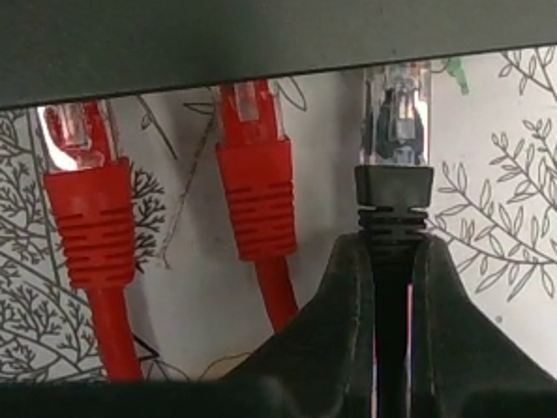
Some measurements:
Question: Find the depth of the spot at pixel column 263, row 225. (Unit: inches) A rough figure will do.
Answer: 5

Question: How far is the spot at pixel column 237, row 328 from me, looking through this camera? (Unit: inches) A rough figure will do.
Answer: 6

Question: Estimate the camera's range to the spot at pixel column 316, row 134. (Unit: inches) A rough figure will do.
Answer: 6

